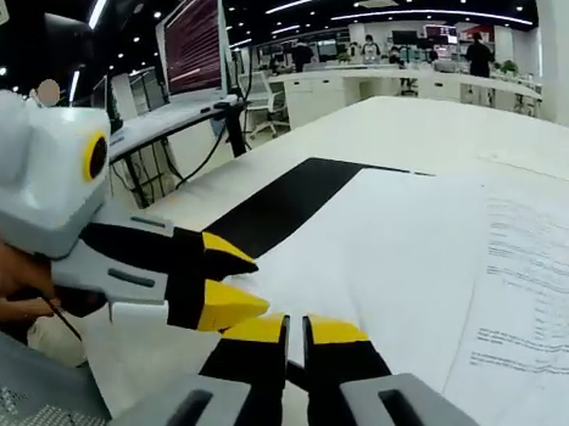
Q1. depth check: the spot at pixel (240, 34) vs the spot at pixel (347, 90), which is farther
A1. The spot at pixel (240, 34).

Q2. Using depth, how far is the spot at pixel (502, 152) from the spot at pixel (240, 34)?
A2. 5971 mm.

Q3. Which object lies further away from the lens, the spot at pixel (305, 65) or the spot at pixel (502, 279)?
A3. The spot at pixel (305, 65).

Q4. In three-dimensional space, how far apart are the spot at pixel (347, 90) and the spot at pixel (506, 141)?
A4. 2274 mm.

